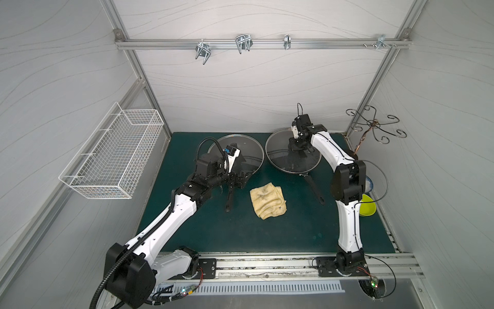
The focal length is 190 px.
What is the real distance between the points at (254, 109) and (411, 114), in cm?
75.1
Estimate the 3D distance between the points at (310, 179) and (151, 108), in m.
0.950
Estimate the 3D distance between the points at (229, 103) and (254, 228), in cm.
69.2
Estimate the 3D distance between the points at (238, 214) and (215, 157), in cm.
40.1
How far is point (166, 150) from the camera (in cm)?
117.5
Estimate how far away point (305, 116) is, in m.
0.817
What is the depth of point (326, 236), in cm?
83.4
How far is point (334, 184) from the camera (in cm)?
60.9
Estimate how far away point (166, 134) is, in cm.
123.0
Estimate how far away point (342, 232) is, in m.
0.661
